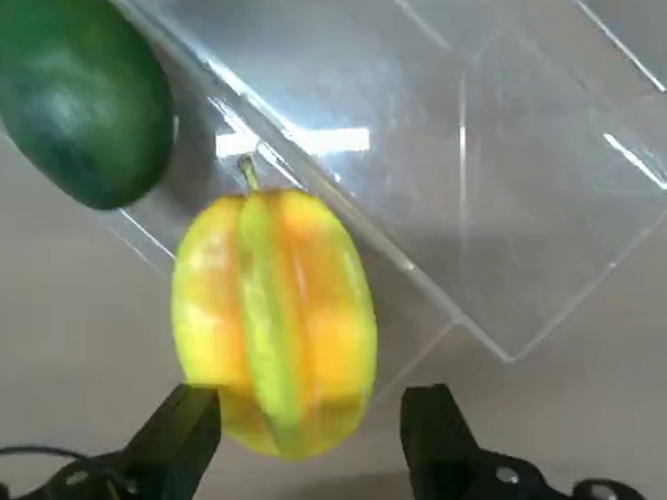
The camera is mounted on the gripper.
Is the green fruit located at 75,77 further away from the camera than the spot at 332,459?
No.
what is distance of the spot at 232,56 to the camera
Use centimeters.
22.4
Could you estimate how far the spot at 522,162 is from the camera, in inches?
8.9
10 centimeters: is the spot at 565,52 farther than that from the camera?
Yes.
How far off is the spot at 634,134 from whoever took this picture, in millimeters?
223
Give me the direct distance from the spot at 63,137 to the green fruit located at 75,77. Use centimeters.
2.0
